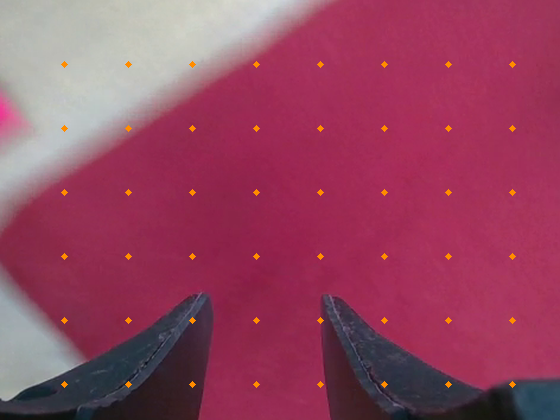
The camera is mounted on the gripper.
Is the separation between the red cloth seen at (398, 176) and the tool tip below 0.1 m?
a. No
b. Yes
a. No

